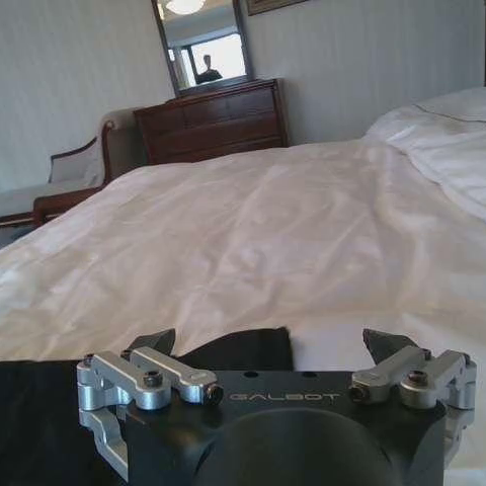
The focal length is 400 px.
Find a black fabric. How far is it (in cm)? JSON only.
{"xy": [5, 417], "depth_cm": 36.9}
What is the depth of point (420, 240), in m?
0.560
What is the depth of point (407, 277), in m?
0.494
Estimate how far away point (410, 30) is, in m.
3.033
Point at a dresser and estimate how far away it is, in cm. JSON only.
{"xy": [237, 118], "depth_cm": 301.2}
